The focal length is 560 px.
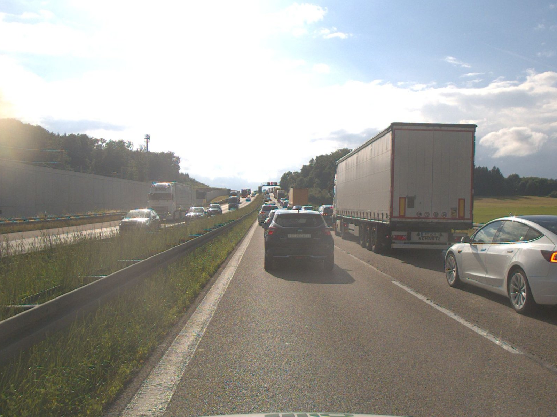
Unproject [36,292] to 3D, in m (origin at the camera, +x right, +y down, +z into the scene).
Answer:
(-2.42, 0.80, 5.62)

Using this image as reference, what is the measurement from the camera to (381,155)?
19.0 meters

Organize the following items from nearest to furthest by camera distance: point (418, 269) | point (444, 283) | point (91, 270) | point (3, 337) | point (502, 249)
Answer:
point (3, 337) < point (91, 270) < point (502, 249) < point (444, 283) < point (418, 269)

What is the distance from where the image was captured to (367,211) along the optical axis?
826 inches

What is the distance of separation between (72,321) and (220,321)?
2762mm

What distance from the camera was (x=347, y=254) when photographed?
1877 cm

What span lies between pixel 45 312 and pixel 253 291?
6220mm

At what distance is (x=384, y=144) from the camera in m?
17.4

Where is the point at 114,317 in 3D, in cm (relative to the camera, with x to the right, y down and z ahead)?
(-157, 100, 540)

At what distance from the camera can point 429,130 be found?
1709cm

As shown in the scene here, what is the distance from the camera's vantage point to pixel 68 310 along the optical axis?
5209 mm

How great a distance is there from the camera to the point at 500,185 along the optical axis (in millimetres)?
16956

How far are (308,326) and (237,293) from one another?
3086 mm

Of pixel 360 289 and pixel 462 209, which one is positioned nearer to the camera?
pixel 360 289

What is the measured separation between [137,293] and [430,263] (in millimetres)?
10620

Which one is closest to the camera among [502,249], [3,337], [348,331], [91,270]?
[3,337]

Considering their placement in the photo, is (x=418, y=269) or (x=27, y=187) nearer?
(x=418, y=269)

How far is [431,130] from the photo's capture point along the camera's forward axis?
1713 cm

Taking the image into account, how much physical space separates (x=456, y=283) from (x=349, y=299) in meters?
2.92

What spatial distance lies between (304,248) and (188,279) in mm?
4051

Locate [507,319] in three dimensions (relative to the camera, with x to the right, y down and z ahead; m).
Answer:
(3.24, 1.49, 7.93)

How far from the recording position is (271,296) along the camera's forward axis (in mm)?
9798

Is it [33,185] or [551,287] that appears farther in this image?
[33,185]
